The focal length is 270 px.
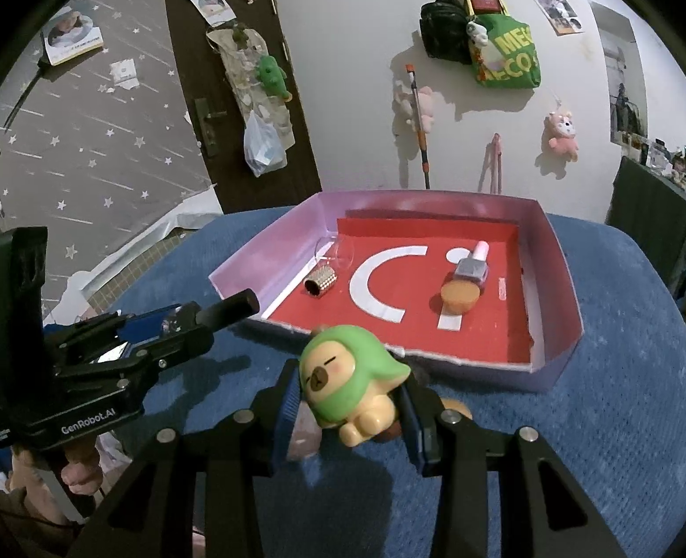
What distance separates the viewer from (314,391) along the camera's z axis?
92 millimetres

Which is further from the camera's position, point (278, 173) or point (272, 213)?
point (278, 173)

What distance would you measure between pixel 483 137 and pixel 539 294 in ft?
4.167

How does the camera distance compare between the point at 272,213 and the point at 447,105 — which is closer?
the point at 272,213

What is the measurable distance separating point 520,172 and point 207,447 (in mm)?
1568

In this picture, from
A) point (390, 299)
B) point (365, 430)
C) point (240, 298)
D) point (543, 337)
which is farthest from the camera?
point (390, 299)

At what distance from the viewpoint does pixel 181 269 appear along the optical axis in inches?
18.60

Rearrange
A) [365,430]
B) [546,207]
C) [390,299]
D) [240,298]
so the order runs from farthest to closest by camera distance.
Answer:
[546,207] → [390,299] → [240,298] → [365,430]

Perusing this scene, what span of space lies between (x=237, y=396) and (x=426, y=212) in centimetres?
31.3

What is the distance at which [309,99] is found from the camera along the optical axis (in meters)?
1.344

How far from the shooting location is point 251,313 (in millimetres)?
159

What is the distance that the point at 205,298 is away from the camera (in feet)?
1.181

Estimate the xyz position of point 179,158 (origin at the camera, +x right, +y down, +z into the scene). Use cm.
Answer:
(-55.3, -42.2, 73.6)

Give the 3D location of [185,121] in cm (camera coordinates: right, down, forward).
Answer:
(-54.8, -56.2, 71.4)

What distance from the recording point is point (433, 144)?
1.258 m

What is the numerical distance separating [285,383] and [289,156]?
1.481 metres

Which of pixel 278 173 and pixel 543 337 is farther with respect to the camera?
pixel 278 173

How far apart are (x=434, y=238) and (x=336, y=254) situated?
13.5cm

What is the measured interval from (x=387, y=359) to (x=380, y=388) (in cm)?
1.2

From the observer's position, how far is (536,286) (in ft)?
0.781

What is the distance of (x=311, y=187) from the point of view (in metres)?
1.596

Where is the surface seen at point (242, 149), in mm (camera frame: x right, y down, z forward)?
(-446, -582, 1052)

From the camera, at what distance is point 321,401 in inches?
3.50
